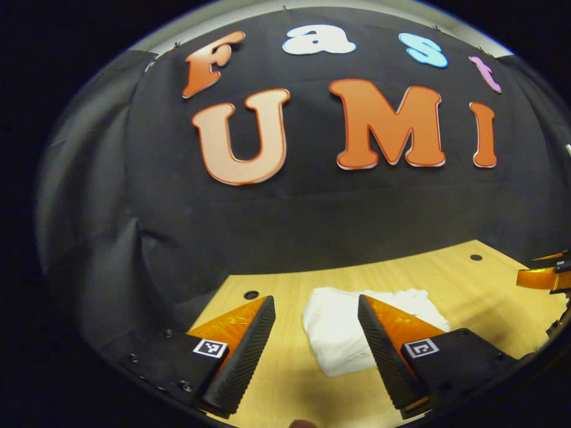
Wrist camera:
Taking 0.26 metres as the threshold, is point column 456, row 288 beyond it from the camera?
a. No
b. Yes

b

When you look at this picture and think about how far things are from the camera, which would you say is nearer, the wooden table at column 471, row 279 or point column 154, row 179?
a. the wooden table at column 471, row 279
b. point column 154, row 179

a

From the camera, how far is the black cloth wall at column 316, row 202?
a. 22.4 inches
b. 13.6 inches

a

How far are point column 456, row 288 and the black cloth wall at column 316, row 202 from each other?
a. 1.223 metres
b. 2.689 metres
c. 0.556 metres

c

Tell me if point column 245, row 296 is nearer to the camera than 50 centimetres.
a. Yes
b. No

b

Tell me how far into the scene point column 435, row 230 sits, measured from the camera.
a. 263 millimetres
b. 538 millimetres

b

